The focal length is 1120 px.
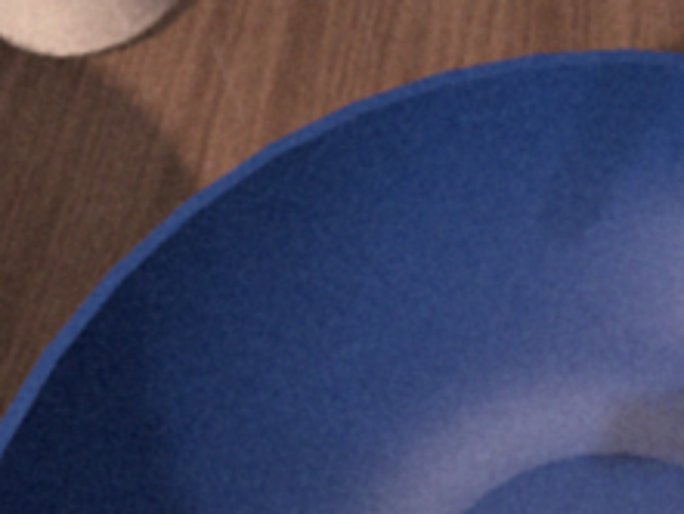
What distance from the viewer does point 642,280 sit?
206mm

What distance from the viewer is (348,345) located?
0.21 metres

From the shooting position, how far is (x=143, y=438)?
0.20m

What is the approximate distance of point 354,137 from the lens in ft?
0.65

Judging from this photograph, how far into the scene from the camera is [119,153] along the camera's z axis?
0.27 meters

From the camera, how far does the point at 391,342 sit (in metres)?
0.21

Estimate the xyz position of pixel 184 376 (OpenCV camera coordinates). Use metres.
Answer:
(-0.026, 0.021, 0.202)

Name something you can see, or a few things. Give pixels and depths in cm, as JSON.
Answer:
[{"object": "bowl", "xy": [626, 400], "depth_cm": 20.6}]

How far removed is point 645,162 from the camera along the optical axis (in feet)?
0.65

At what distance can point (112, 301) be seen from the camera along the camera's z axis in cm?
18.9
